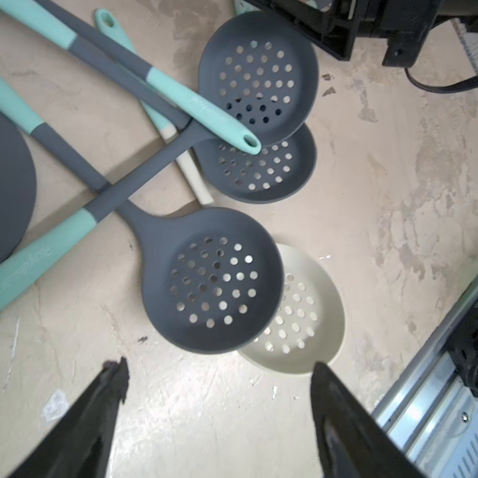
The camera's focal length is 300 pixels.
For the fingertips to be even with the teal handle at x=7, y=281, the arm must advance 8 cm.
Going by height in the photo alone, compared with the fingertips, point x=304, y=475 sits lower.
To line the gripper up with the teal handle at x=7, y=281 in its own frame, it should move 13 cm left and 3 cm down.
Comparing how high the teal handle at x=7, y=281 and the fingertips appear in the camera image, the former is higher.
